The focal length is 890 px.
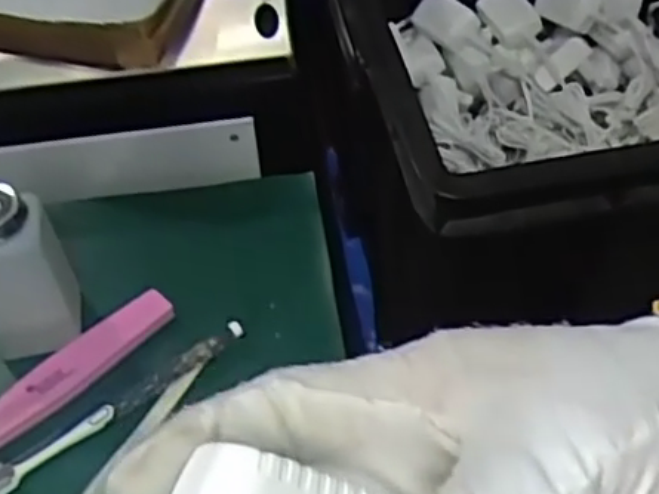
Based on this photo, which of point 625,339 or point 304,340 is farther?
point 304,340

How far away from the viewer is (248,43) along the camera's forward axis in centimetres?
70.9

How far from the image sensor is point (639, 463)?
19.6cm

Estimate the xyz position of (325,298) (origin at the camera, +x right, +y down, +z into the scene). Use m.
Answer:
(-0.003, 0.035, 0.615)

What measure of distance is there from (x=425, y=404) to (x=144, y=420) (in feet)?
1.230

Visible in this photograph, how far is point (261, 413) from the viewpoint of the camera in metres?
0.218

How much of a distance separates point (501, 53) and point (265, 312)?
36.6 centimetres

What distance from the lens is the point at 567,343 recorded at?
0.227 meters

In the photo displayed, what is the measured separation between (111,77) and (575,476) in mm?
596

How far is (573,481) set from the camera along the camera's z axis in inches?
7.48

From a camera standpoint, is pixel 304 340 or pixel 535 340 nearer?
pixel 535 340

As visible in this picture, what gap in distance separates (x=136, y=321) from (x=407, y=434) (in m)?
0.407

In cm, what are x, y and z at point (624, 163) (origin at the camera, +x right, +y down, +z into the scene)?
(16.1, -4.6, 48.5)

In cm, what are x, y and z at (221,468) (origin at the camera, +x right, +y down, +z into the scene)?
(-2.3, 4.8, 19.2)

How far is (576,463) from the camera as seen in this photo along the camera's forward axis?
0.628 feet

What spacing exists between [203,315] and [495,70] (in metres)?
0.379

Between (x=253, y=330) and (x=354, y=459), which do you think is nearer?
(x=354, y=459)

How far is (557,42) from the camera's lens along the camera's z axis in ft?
2.668

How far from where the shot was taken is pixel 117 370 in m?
0.592

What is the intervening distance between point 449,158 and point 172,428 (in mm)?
557

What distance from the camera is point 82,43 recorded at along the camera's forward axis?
0.650 metres

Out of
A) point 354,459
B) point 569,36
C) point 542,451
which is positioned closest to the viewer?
point 542,451

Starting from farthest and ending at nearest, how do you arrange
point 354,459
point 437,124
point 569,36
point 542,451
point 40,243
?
1. point 569,36
2. point 437,124
3. point 40,243
4. point 354,459
5. point 542,451
